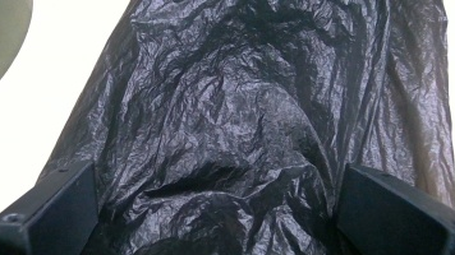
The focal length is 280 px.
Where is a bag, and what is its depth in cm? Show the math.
Location: (237, 128)
Opposite edges: (51, 153), (453, 153)
Span in the image = 453 − 51 = 402 px
Real span ≈ 14.1 cm
Depth = focal length × real span / span in the image = 280 × 14.1 / 402 = 9.8 cm
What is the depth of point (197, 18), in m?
0.126
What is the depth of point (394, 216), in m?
0.071
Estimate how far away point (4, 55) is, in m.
0.119
